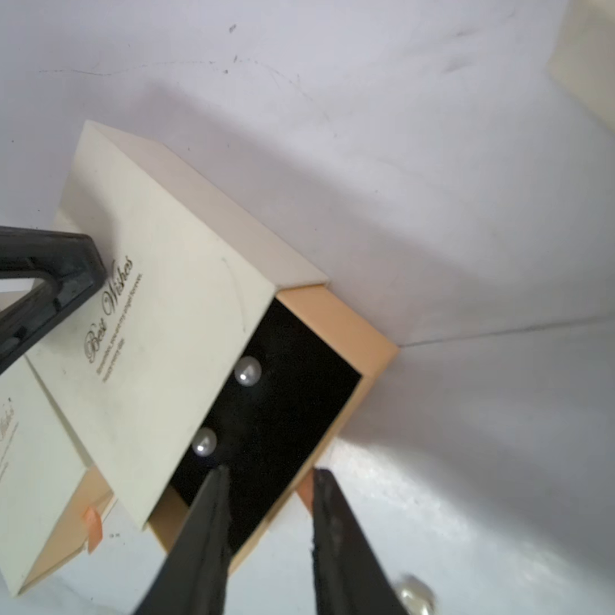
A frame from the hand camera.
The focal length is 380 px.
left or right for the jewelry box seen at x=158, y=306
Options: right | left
left
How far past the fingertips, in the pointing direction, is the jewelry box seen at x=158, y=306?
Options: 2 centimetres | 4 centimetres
4 centimetres
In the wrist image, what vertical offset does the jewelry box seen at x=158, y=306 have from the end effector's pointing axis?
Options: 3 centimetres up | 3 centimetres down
3 centimetres up
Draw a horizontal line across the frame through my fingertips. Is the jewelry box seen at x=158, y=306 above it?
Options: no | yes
yes
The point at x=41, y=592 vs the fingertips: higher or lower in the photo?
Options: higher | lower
lower
